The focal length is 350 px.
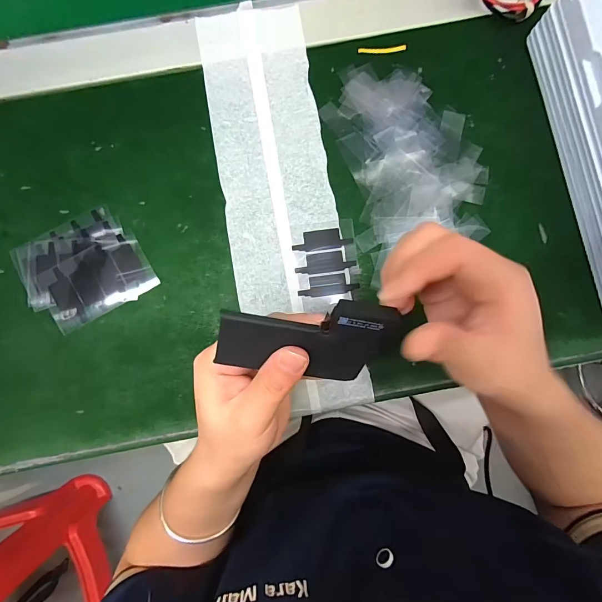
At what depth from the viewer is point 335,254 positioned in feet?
0.924

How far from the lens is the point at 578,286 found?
0.916ft

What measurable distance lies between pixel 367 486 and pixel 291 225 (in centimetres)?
23.5

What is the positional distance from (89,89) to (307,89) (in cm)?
18.1

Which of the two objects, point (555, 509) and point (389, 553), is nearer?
point (389, 553)

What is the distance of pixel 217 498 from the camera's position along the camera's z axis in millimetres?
241

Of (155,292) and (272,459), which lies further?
(272,459)

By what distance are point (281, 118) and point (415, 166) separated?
119 millimetres

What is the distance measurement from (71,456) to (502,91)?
45.6cm

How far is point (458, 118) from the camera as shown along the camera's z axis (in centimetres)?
28.8

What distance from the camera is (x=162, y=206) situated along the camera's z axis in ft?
0.931

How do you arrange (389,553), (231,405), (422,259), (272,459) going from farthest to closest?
(272,459)
(389,553)
(231,405)
(422,259)

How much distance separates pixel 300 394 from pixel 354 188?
0.173 m

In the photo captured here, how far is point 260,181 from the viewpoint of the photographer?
0.938 ft

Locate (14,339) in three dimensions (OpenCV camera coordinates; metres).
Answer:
(-0.228, 0.030, 0.275)

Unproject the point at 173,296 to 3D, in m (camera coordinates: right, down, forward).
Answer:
(-0.103, -0.003, 0.279)

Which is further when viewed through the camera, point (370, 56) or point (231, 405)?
point (370, 56)

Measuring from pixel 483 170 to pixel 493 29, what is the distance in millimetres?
120

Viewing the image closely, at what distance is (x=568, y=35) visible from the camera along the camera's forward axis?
254mm

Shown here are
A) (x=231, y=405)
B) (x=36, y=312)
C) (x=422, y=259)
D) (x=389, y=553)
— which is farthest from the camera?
(x=36, y=312)

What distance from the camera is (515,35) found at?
29.1cm

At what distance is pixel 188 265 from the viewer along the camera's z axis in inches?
11.01

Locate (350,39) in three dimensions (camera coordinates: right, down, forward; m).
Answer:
(0.042, -0.221, 0.292)
